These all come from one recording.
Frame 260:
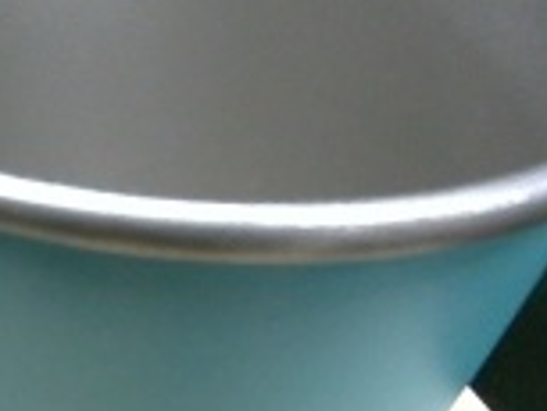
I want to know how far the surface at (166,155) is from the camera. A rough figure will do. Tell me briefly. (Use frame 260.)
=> The camera is 13 cm from the surface at (166,155).
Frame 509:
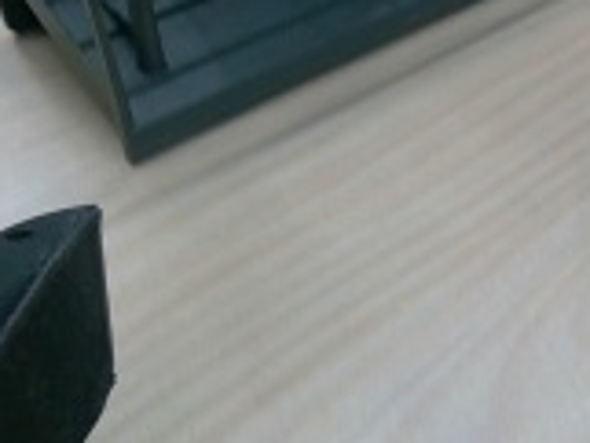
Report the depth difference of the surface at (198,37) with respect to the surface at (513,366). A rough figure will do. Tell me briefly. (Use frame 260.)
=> by 2 cm
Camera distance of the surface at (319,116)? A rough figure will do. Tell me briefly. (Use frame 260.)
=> Approximately 11 cm.
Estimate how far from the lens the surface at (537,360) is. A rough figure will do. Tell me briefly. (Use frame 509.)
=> I'd say 19 cm.
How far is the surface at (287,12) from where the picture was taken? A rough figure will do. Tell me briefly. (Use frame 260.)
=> About 11 cm.
